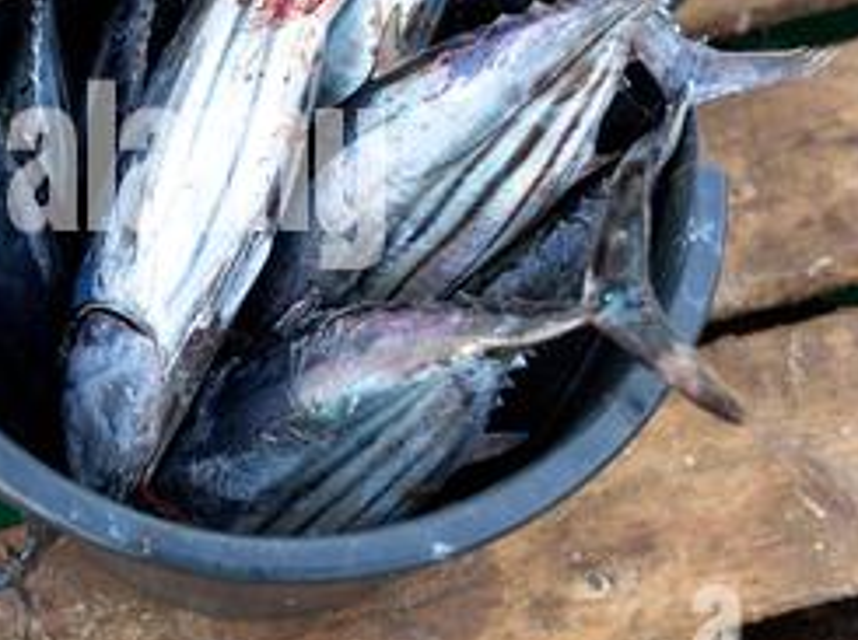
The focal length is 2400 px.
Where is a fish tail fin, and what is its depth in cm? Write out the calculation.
Pixel: (632, 281)
Opposite edges: (625, 159), (705, 410)
Apparent span = √((705 − 625)² + (410 − 159)²) = 263 px
True span ≈ 13.2 cm
Distance from the camera = focal length × true span / apparent span = 2400 × 13.2 / 263 = 120.5 cm
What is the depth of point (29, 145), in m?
1.355
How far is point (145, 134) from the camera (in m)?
1.335
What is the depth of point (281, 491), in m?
1.322
